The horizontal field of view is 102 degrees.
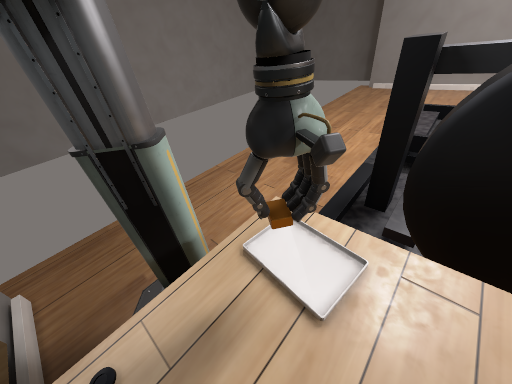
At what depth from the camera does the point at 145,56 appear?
3.70 meters

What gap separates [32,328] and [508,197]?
79.16 inches

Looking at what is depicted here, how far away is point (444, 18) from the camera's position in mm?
3446

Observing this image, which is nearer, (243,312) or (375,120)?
(243,312)

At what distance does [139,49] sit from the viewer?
141.87 inches

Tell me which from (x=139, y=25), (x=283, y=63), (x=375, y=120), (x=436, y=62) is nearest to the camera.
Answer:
(x=283, y=63)

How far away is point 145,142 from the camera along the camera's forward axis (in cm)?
52.4

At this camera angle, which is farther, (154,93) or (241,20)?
(241,20)

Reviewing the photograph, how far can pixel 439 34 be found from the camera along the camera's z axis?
766mm

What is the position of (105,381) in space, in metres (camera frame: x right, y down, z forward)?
(-0.205, 0.258, 0.285)

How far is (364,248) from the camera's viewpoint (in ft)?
1.36

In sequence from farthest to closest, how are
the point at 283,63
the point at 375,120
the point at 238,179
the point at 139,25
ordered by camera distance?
the point at 139,25 > the point at 375,120 > the point at 238,179 > the point at 283,63

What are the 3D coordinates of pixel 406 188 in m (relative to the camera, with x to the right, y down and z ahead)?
(0.476, -0.011, 0.661)

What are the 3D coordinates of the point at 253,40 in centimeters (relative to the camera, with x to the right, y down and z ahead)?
(-6.3, -383.6, 529.4)

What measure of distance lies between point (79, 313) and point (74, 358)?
0.24m

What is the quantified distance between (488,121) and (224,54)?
5.44 meters

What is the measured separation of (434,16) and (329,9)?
7.948 feet

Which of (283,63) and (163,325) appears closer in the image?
(283,63)

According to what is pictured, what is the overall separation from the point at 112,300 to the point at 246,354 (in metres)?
1.28

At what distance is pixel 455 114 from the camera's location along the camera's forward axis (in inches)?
19.79

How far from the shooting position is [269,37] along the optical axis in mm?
163

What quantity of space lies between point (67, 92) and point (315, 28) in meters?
6.67

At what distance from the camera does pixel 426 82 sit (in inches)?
33.61
